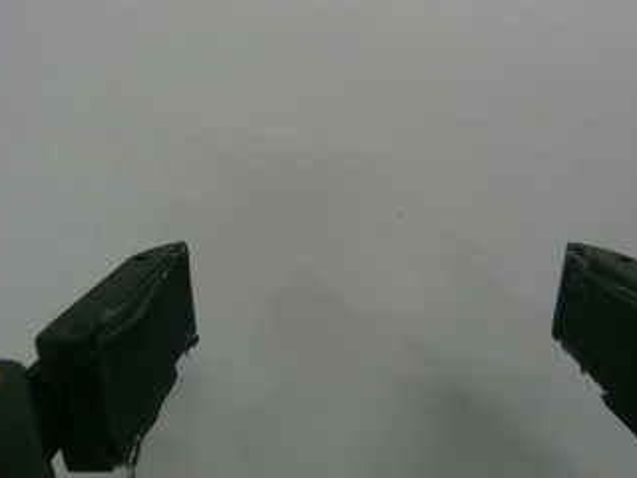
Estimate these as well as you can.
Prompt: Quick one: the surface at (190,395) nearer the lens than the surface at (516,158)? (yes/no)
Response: yes

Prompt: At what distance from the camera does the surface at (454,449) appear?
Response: approx. 4.8 inches

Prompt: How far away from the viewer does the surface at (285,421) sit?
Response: approx. 4.9 inches

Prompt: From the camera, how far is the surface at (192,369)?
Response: approx. 5.1 inches

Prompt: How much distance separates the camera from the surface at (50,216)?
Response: approx. 6.0 inches

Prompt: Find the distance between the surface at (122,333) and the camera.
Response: approx. 2.6 inches

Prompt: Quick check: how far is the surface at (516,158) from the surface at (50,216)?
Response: approx. 7.1 inches

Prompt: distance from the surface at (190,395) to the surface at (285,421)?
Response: approx. 1.1 inches

